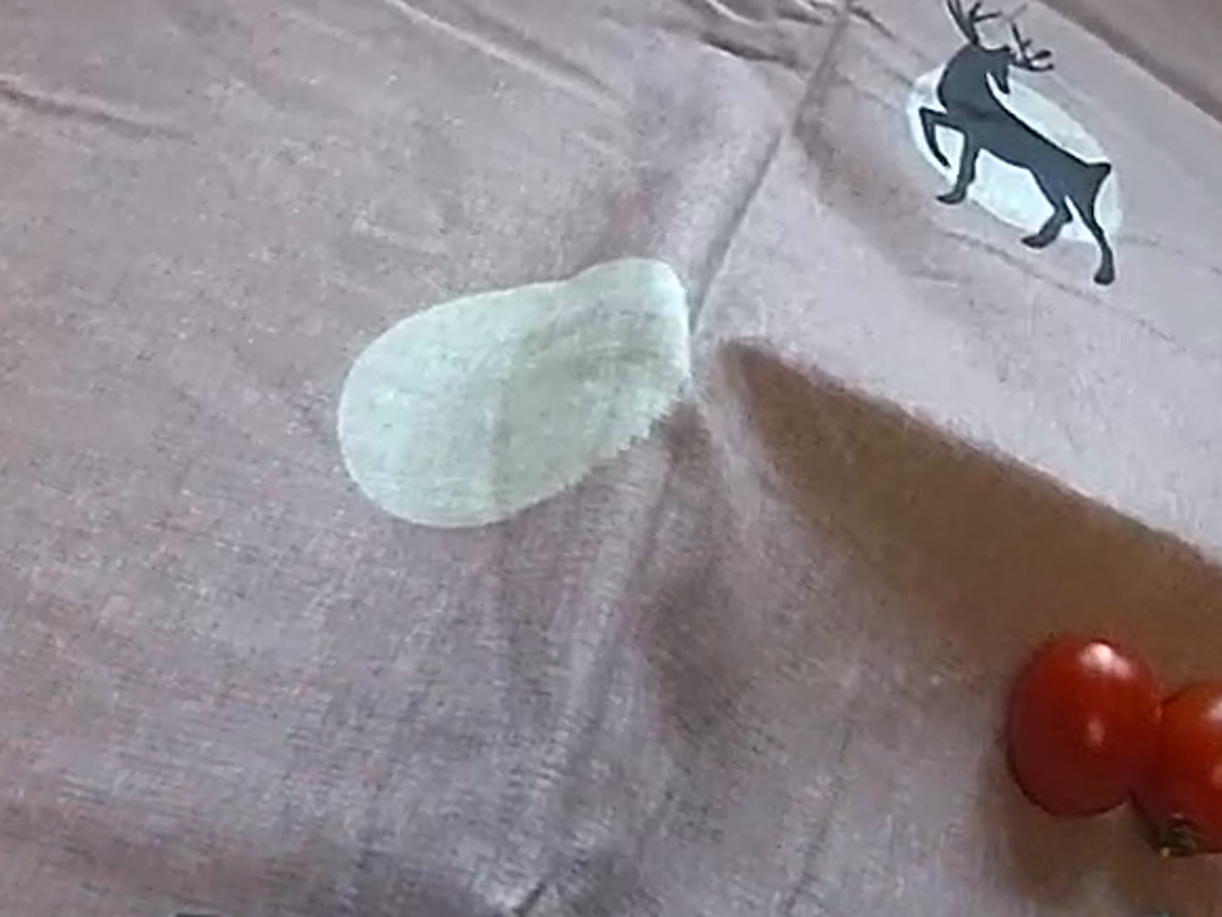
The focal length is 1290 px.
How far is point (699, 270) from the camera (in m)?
0.23
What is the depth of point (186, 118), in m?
0.23
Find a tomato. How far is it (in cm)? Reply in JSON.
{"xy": [1077, 737], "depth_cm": 21.6}
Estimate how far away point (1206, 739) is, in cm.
22.1
